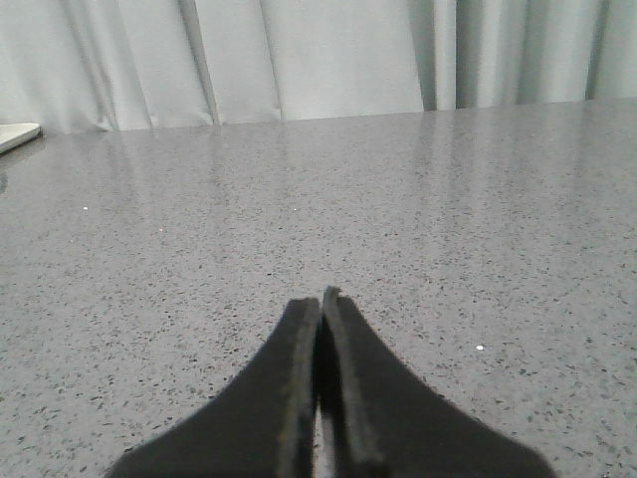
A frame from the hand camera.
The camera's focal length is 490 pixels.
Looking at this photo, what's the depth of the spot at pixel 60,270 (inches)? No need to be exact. Around 13 in.
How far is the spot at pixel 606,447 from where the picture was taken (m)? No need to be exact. Around 0.18 m.
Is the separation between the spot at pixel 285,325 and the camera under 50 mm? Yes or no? no
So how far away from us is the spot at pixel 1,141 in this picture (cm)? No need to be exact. About 61 cm.
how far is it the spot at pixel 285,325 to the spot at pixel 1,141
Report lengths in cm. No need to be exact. About 65 cm.
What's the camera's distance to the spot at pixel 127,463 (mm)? That's 53 mm.
